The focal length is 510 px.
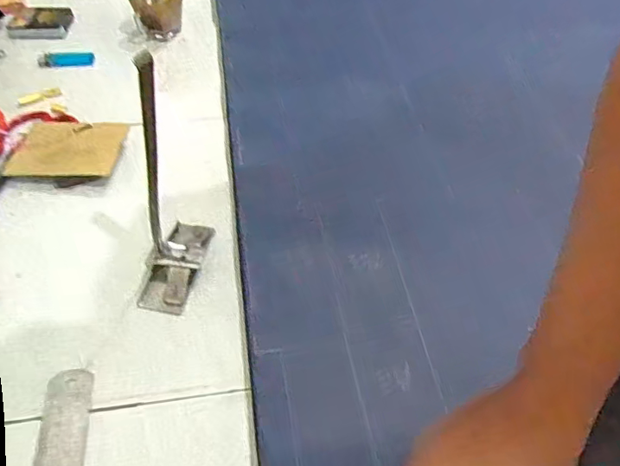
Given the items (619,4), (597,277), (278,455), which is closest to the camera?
(597,277)

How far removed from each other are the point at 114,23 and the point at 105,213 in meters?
0.41

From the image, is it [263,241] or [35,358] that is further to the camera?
[263,241]

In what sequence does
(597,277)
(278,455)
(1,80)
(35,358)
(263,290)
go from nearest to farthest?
1. (597,277)
2. (278,455)
3. (35,358)
4. (263,290)
5. (1,80)

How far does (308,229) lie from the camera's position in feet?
2.03

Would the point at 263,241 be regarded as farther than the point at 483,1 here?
No

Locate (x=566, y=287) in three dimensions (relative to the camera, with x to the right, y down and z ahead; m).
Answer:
(0.143, 0.030, 0.286)

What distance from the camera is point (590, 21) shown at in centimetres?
117.4

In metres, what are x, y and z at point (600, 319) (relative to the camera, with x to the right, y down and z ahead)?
(0.159, 0.047, 0.280)

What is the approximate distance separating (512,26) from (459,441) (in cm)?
117.6

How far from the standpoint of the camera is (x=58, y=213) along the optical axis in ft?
1.97

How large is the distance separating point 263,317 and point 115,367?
148 millimetres

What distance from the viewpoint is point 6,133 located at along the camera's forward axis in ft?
2.15

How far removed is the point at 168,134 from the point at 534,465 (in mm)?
571

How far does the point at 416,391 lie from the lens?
0.50m

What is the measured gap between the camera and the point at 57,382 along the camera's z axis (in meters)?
0.47

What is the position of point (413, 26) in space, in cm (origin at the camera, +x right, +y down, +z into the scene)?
(23.7, -47.2, 117.5)

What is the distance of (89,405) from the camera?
45.4cm

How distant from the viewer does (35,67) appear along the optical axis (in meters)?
0.76

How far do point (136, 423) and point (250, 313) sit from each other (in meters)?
0.15

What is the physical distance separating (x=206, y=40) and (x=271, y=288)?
505 millimetres

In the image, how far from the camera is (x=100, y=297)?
1.727 ft

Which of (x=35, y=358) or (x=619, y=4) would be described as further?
(x=619, y=4)
